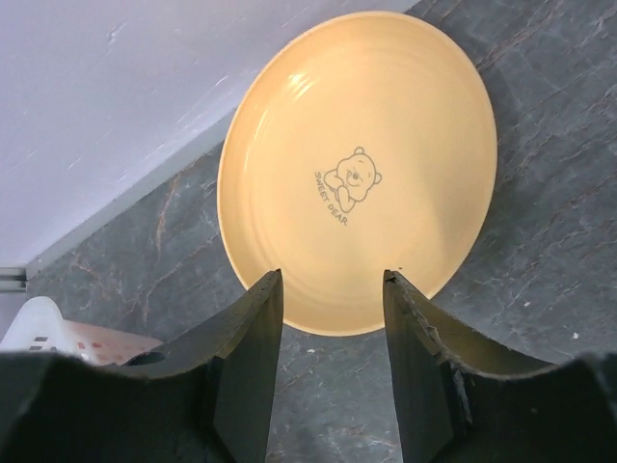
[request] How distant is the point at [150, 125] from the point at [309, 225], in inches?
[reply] ~7.3 in.
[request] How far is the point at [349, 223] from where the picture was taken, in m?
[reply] ~0.272 m.
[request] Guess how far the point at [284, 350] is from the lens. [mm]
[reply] ~300 mm.
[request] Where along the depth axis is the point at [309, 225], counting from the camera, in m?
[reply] ~0.289 m.
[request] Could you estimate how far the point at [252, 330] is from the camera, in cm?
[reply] ~9.3 cm.
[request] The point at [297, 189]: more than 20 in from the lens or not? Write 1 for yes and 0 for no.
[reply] 0
